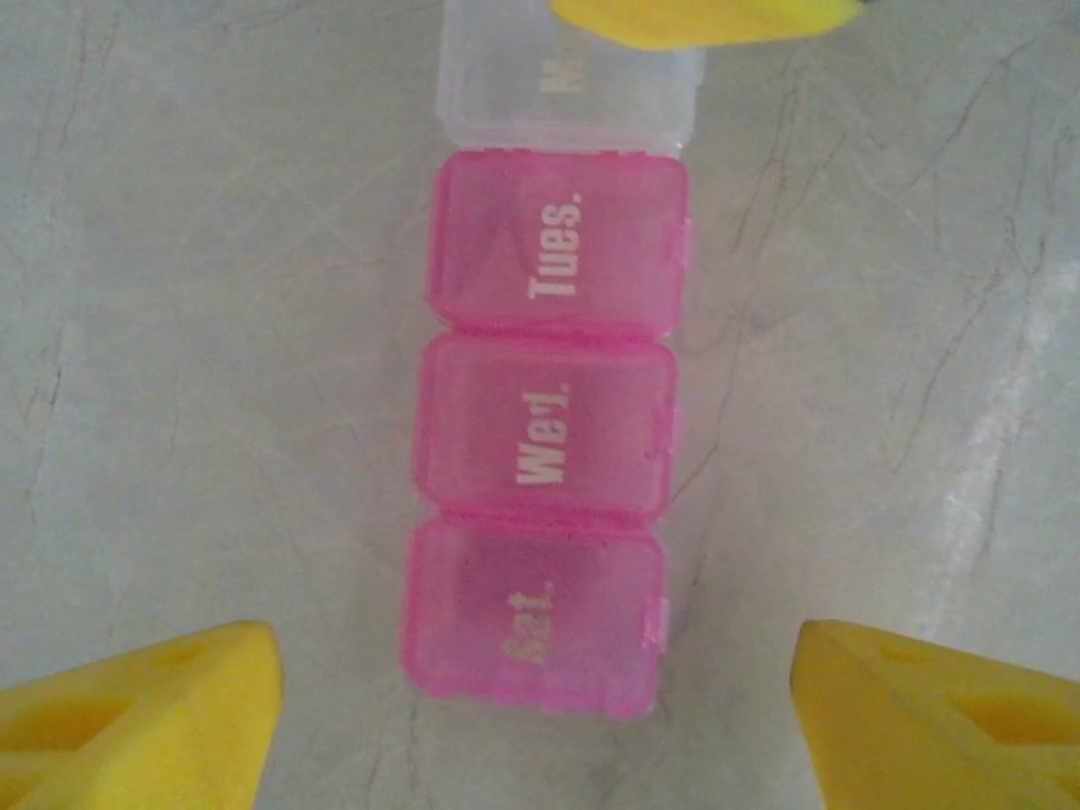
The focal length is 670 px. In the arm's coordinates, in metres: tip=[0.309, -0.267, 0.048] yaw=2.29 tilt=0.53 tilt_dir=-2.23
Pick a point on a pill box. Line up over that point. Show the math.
Pill box: pixel (542, 616)
Spot straight below the gripper: (541, 643)
Gap right in the image ≈ 0.000 m
Gap up in the image ≈ 0.004 m
Image right, in the arm's axes = (cos(yaw), sin(yaw)) = (cos(2.29), sin(2.29)) = (-0.659, 0.752)
Image up, in the arm's axes = (-sin(yaw), cos(yaw)) = (-0.752, -0.659)
Move = gap right × image right + gap up × image up = 0.000 × (-0.659, 0.752) + 0.004 × (-0.752, -0.659) = (-0.003, -0.003) m
Target = tip + move = (0.309, -0.267) + (-0.003, -0.003) = (0.306, -0.270) m
Distance to move = √((-0.003)² + (-0.003)²) = 0.004 m
Lined up before moving (within 0.02 m)? 0.004 < 0.02, so yes
